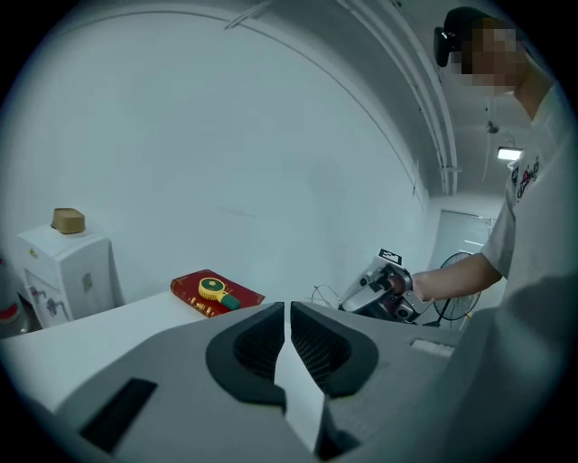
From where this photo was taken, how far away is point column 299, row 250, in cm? 75.4cm.
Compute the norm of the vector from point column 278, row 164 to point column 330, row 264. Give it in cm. 70.5cm.
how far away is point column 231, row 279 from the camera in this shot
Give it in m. 0.602m.
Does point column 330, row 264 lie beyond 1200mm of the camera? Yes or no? No.
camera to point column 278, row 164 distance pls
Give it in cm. 60.9cm.
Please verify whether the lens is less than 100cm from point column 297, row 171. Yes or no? Yes.
